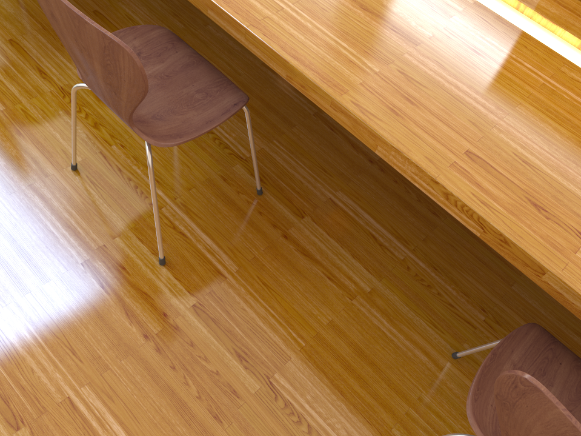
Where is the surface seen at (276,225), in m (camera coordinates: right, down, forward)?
(-0.04, 0.02, 1.56)

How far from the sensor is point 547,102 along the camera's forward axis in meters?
1.10

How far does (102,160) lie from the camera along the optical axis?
160 centimetres

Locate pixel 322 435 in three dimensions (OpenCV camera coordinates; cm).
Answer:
(7, 51, 127)

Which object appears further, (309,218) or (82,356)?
(309,218)

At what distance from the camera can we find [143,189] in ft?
5.15

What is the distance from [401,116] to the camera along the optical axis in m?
1.02

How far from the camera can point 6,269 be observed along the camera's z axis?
4.52ft

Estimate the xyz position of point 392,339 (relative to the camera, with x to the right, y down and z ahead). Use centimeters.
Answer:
(27, 32, 142)

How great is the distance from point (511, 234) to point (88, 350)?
99 cm

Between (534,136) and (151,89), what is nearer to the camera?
(534,136)

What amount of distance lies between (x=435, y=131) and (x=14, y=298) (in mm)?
1078

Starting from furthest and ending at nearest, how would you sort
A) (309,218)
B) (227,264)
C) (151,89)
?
(309,218), (227,264), (151,89)

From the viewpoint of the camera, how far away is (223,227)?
153 cm

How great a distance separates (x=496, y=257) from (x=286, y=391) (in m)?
0.76

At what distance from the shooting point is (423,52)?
3.71 ft

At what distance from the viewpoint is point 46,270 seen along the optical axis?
4.57ft

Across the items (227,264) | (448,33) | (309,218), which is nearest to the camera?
(448,33)

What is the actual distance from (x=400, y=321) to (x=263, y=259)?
0.41 m

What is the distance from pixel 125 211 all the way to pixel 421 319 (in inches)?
34.5

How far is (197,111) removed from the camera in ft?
4.13

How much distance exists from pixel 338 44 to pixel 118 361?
2.91 ft

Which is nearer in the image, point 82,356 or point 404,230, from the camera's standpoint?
point 82,356
